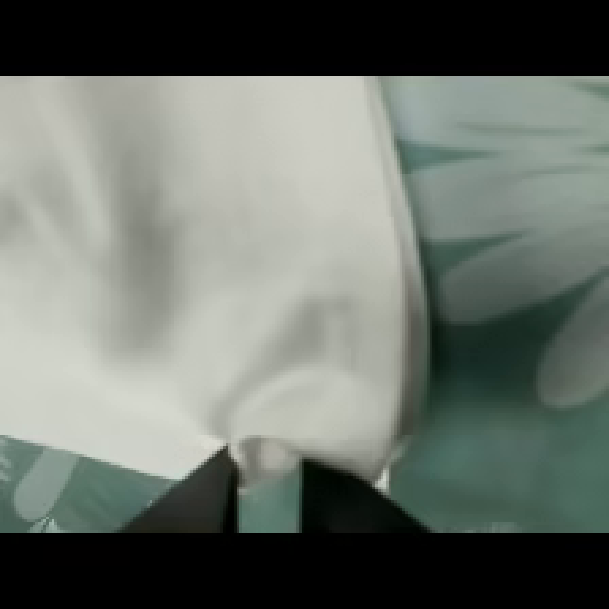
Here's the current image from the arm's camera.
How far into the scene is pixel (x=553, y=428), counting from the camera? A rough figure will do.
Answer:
13 cm
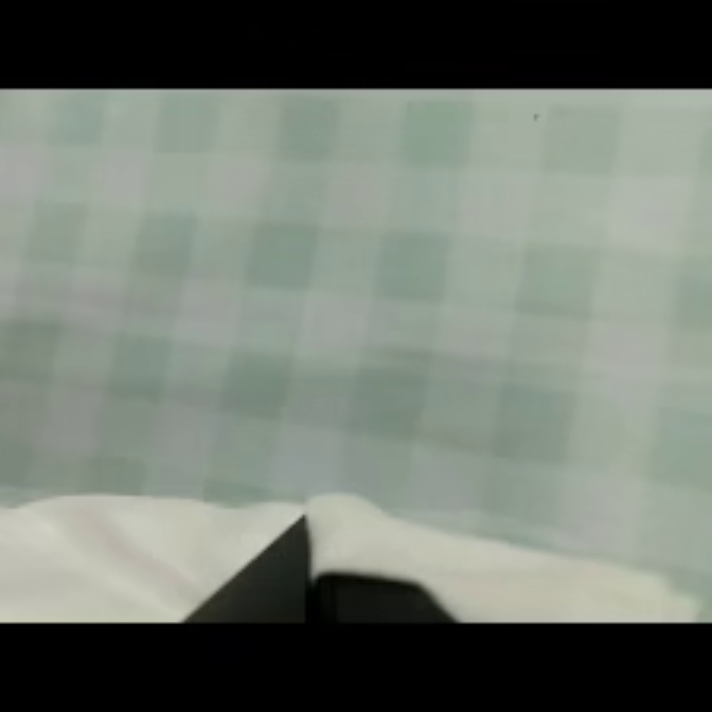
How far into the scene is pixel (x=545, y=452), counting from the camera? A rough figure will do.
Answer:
38 cm
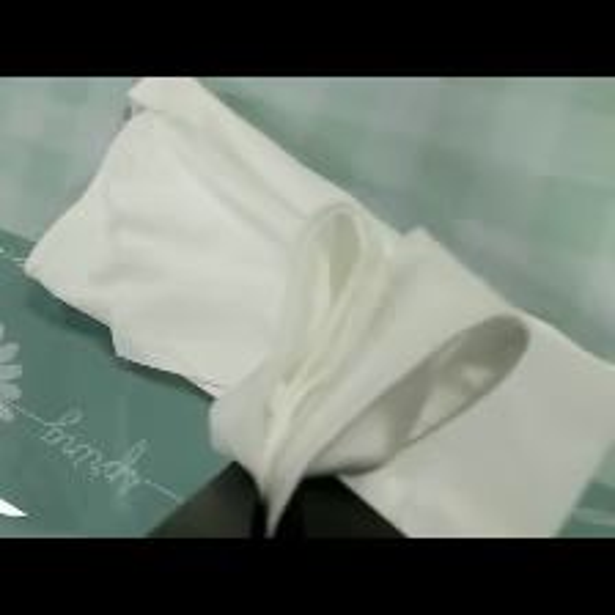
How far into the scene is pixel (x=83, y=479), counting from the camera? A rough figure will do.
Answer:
50 cm
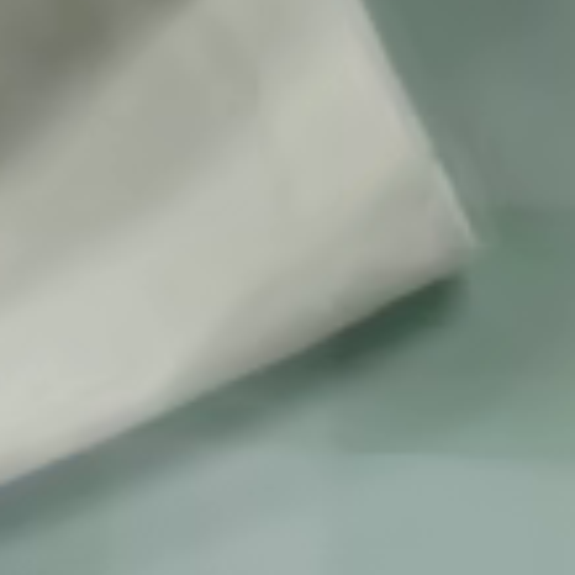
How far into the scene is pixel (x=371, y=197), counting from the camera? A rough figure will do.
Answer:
19 cm
